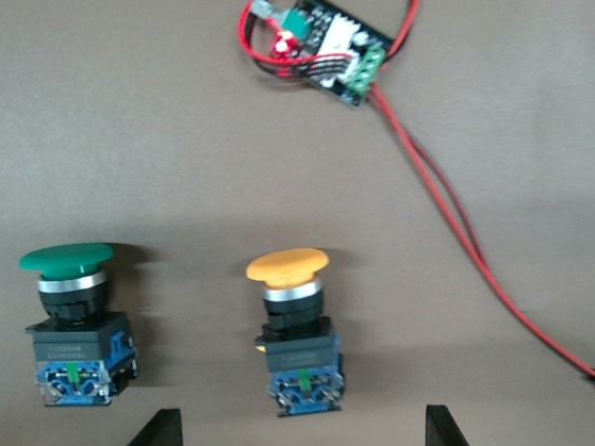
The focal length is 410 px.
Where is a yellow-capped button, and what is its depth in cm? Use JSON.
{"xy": [287, 268], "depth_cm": 18.8}
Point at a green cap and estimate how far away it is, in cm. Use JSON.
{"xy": [63, 261], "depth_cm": 18.9}
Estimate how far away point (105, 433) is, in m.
0.237
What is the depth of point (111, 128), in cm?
20.7
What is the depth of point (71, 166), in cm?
21.1
